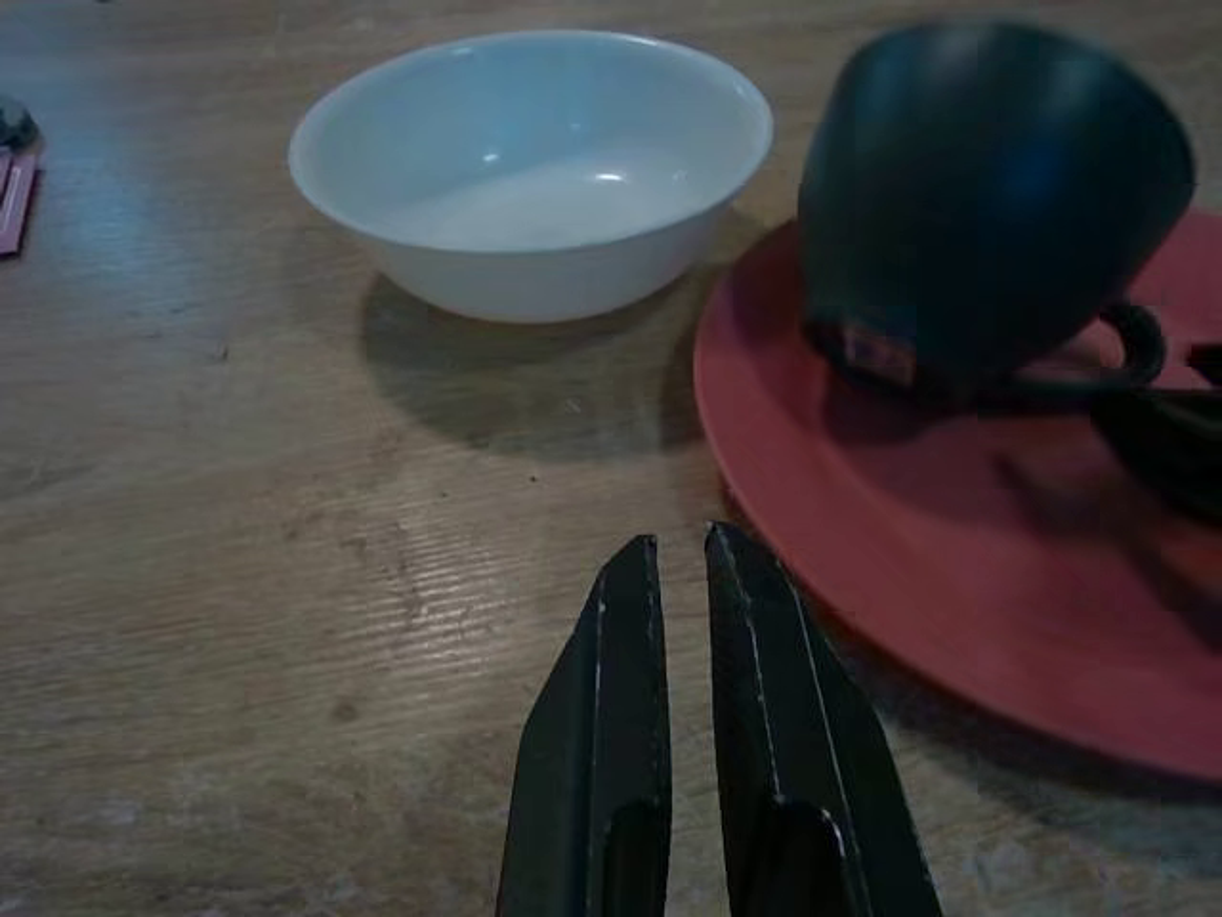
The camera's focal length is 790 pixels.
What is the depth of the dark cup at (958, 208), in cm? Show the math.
Actual span ≈ 8.4 cm
Endpoints: (802, 182), (1160, 243)
Apparent span = √((1160 - 802)² + (243 - 182)²) = 363 px
Depth = focal length × actual span / apparent span = 790 × 8.4 / 363 = 18.3 cm
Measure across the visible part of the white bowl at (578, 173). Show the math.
Actual span ≈ 13.2 cm
Endpoints: (300, 189), (759, 164)
Apparent span = √((759 - 300)² + (189 - 164)²) = 460 px
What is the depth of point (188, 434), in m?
0.224
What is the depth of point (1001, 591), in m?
0.172
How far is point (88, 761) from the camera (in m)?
0.160
